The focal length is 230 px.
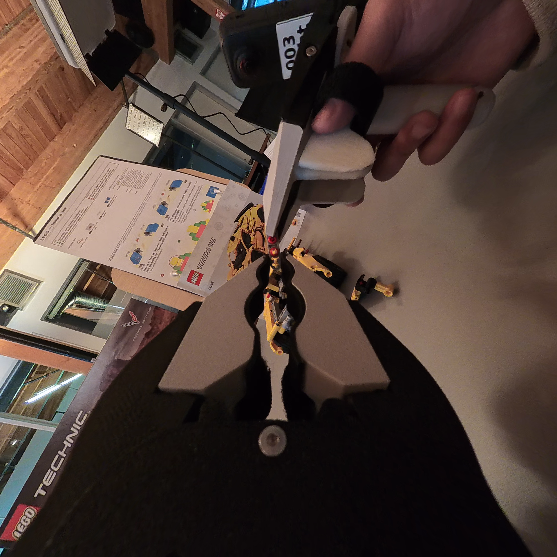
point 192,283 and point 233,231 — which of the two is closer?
point 192,283

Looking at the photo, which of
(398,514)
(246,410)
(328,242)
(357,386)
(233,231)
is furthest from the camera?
(233,231)

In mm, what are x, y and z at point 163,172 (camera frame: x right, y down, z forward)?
(-295, -273, 600)

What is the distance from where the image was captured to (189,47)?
4447mm

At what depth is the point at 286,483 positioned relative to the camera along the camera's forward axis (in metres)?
0.044

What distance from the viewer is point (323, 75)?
0.440 feet

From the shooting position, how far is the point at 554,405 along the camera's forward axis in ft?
0.326

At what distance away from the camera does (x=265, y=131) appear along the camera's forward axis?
337.8 centimetres

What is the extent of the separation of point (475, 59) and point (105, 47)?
3.052ft

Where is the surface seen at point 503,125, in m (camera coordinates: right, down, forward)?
(0.169, -0.115, 0.176)

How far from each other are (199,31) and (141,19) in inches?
224.59

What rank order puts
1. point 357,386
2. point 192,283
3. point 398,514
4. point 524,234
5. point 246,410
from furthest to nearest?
1. point 192,283
2. point 246,410
3. point 524,234
4. point 357,386
5. point 398,514

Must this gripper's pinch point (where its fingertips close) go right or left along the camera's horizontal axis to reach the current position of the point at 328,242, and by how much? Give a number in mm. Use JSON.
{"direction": "right", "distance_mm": 79}

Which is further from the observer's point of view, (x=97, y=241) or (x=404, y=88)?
(x=97, y=241)

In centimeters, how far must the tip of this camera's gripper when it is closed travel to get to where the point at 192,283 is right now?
34.9

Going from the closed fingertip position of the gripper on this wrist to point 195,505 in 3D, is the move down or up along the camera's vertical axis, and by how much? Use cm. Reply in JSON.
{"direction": "down", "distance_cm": 5.4}

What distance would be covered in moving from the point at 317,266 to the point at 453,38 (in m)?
0.185

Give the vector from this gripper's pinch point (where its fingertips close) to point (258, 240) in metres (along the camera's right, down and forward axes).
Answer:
(-0.045, -0.069, 0.365)

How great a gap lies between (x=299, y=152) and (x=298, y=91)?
1.22 inches

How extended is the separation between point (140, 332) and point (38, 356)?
2399 millimetres

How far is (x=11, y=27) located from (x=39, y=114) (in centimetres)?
90.7

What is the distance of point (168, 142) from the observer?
4161 mm

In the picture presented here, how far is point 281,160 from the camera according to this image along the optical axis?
0.137 metres

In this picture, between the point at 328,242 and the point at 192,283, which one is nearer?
the point at 328,242

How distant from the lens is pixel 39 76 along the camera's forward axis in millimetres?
2383

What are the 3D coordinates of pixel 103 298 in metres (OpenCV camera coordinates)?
(-3.050, 0.346, 4.064)

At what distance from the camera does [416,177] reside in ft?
0.794
